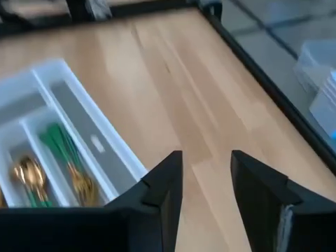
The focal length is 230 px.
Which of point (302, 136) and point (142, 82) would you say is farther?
point (142, 82)

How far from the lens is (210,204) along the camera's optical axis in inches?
14.94

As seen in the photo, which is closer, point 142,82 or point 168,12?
point 142,82

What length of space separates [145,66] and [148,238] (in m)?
0.578

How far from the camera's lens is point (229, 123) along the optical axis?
48.0 cm

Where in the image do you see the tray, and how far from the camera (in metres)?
(55,68), 0.532 metres

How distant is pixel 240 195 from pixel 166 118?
403mm

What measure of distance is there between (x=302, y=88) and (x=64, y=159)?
2056mm

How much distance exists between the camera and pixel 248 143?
1.477ft

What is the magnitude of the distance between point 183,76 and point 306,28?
265.7cm

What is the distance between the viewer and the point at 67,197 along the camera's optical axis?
376 mm

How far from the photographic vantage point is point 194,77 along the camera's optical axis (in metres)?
0.567

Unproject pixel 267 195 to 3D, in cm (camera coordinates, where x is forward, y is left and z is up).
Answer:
(6.9, -3.1, -2.1)

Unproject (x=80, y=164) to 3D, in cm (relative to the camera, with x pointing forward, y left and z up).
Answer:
(41.3, 15.1, -6.7)

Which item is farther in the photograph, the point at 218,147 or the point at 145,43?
the point at 145,43

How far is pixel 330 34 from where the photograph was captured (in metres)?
2.429

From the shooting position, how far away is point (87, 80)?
564 millimetres

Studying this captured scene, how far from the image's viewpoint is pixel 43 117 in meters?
0.452
